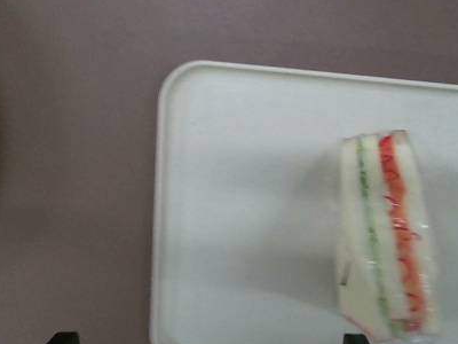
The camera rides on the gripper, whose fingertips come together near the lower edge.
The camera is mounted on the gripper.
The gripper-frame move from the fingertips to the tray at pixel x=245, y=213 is 1.1 centimeters to the right, 0.6 centimeters up and 19.6 centimeters forward.
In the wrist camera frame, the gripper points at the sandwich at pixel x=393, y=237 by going up.
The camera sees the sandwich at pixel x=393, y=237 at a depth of 26.3 centimeters.
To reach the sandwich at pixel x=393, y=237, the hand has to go right.
